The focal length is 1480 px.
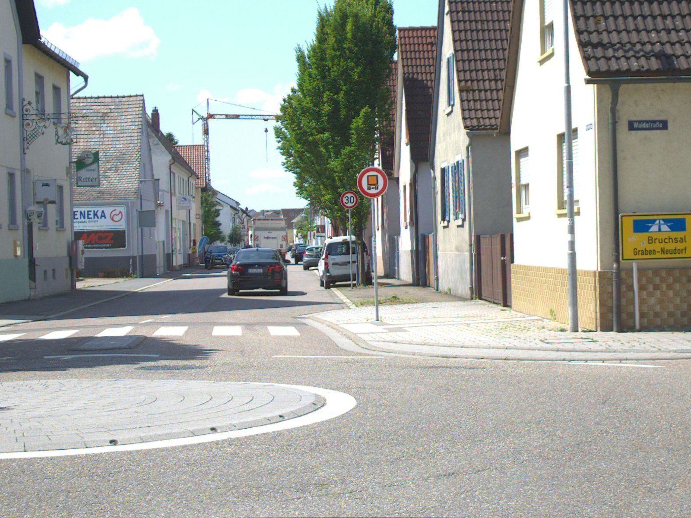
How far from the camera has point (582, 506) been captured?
27.4ft

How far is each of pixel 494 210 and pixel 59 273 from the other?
1854 cm

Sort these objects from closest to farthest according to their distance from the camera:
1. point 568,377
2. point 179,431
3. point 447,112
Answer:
point 179,431
point 568,377
point 447,112

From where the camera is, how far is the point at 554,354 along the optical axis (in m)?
19.4

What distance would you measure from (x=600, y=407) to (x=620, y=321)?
31.5 ft

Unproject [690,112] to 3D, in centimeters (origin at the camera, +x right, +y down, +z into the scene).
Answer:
(515, -218, 2209)

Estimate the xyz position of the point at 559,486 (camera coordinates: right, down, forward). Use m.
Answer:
(1.29, 1.36, 8.88)

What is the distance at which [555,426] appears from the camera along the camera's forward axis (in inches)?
453

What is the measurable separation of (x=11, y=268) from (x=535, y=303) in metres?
18.1

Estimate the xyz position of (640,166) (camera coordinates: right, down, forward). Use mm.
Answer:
(4391, -1373, 22053)

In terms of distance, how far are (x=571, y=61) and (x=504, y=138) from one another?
10.9 m

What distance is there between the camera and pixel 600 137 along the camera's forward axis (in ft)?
74.4

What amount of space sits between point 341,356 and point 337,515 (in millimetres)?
11813

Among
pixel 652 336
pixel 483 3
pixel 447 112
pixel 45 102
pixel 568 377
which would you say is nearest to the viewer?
pixel 568 377

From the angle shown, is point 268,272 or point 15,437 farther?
point 268,272

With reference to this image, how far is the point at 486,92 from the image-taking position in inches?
1432

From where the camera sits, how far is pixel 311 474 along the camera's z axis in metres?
9.34

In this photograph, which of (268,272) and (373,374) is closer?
(373,374)

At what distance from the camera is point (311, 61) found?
166 feet

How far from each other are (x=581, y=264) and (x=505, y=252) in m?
9.29

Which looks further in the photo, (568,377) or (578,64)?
(578,64)

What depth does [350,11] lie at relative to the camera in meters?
48.7

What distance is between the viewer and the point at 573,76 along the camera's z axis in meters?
24.8
